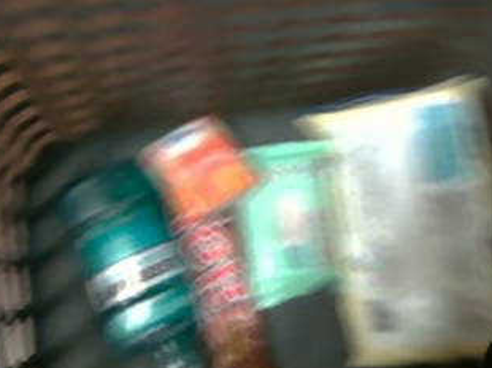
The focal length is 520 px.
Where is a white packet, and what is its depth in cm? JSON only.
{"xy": [415, 227], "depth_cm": 40.2}
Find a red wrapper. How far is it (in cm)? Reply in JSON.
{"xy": [208, 257], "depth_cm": 40.2}
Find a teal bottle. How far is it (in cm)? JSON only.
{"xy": [123, 273], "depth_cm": 37.7}
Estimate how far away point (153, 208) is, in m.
0.40
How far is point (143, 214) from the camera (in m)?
0.39
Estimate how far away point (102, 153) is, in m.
0.41
